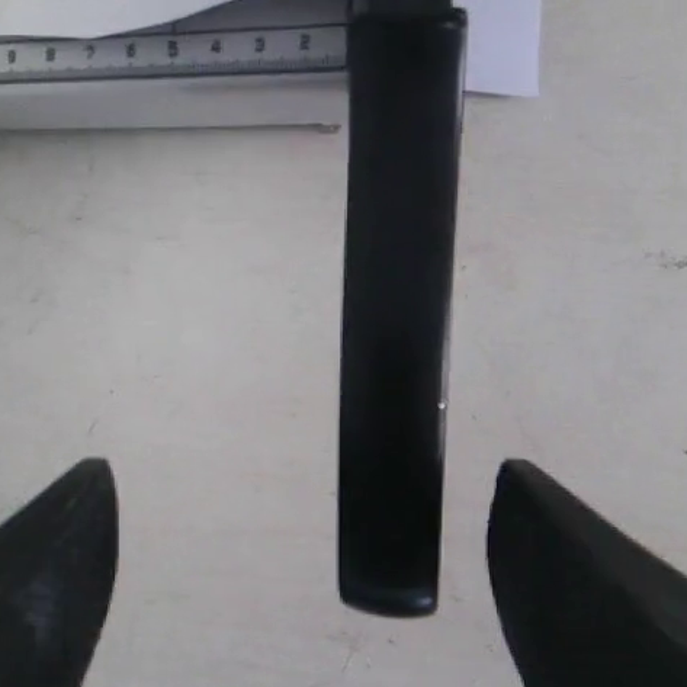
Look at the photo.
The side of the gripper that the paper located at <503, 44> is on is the right.
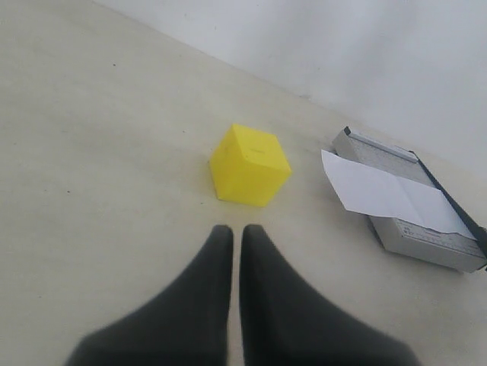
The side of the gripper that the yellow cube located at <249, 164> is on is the right.
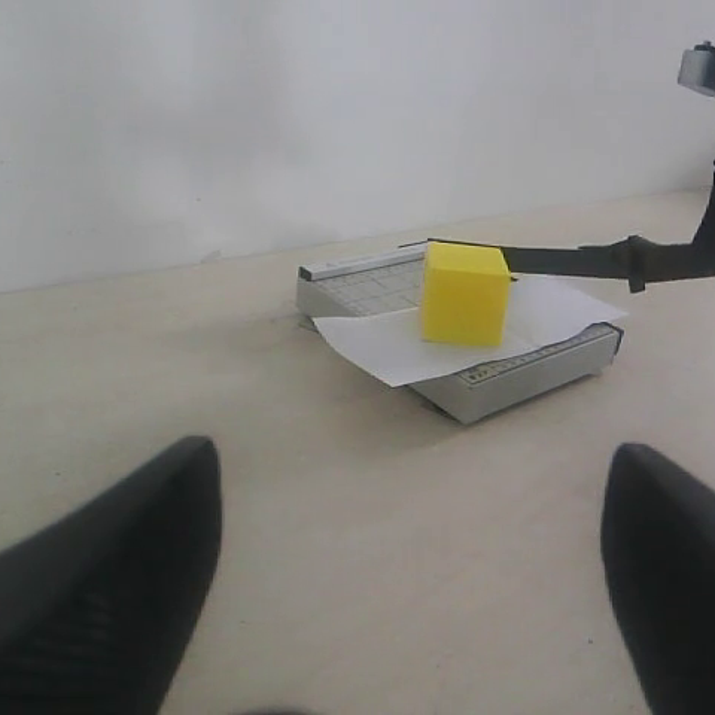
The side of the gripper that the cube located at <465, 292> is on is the right.
